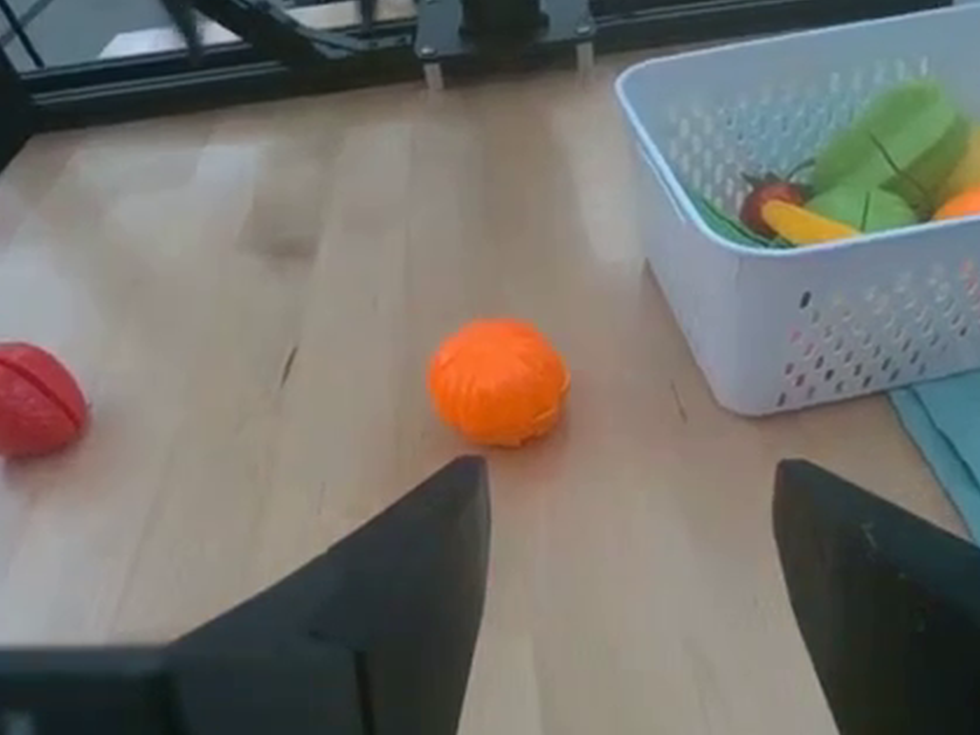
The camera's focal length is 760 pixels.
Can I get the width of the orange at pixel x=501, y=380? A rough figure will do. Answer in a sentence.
The width across the orange at pixel x=501, y=380 works out to 2 inches.

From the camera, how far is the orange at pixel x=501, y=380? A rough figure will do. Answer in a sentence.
The depth of the orange at pixel x=501, y=380 is 11 inches.

